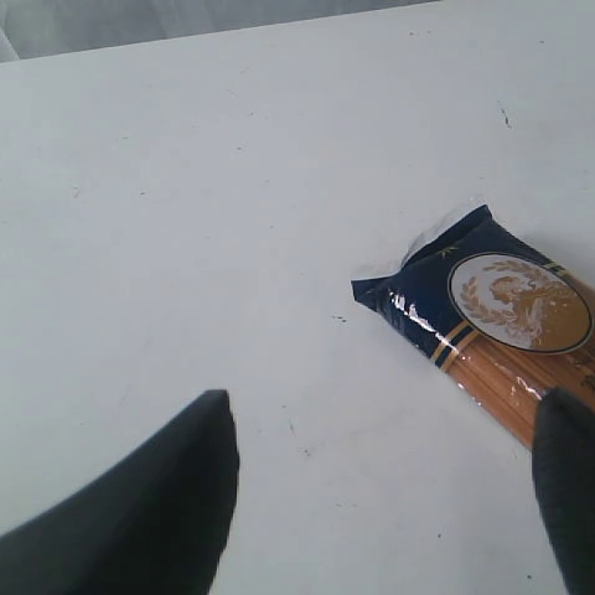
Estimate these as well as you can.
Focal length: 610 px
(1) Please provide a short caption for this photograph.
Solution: Pasta packet on a white surface
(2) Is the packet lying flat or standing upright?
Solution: The packet is lying flat.
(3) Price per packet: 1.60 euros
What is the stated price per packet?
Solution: The stated price is 1.60 euros per packet.
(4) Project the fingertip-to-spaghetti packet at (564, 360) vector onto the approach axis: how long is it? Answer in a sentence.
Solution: In the pointing direction, the distance still to close between the jaws and the spaghetti packet at (564, 360) is 125 millimetres.
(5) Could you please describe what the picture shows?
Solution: A packet with a dark blue end, an oval emblem and what appears to be spaghetti inside lies on a scuffed white surface, with two dark gripper fingers visible at the lower edges.
